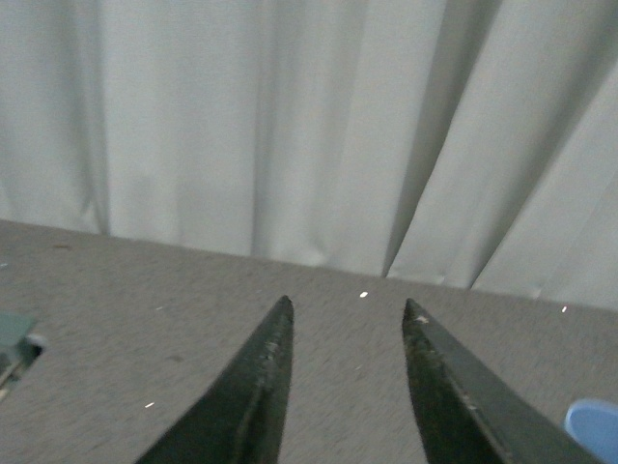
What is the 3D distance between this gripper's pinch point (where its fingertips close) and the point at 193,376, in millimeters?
326

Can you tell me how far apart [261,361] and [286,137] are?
1.374 ft

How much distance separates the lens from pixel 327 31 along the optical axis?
39.9 centimetres

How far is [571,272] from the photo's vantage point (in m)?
0.550

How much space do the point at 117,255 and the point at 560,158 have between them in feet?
1.845

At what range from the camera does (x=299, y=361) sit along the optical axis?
41.1 centimetres

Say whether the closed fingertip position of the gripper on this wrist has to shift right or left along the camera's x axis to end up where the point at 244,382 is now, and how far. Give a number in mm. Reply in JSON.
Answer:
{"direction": "left", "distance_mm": 20}

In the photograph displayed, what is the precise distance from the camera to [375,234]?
52.4cm

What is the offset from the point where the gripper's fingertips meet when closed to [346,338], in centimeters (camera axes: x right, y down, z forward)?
(3.4, 9.5, 34.2)

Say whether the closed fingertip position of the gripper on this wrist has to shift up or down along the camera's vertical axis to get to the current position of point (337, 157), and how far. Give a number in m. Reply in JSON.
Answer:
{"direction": "up", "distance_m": 0.119}

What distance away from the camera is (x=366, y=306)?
49.1 cm

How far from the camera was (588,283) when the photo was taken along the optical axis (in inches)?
22.02

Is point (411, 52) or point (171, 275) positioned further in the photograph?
point (171, 275)

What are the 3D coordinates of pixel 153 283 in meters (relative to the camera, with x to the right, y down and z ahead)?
(-0.194, 0.057, 0.478)

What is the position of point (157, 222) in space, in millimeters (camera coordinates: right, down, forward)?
(-210, -21, 536)

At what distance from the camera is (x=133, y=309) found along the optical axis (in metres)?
0.441

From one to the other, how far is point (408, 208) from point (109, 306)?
1.269ft

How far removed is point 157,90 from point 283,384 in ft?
1.431

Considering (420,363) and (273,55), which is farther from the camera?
(273,55)

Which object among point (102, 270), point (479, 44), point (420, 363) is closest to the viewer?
point (420, 363)

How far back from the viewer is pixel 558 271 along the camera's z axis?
1.801 ft

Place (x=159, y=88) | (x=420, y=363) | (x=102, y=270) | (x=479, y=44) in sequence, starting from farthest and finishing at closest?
(x=102, y=270), (x=159, y=88), (x=479, y=44), (x=420, y=363)

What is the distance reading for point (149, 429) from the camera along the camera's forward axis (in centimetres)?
33.3

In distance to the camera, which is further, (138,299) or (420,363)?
(138,299)

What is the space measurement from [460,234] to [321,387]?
28.5 cm

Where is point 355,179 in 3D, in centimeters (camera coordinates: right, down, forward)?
(5.8, -7.3, 48.0)

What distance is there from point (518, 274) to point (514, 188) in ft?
0.450
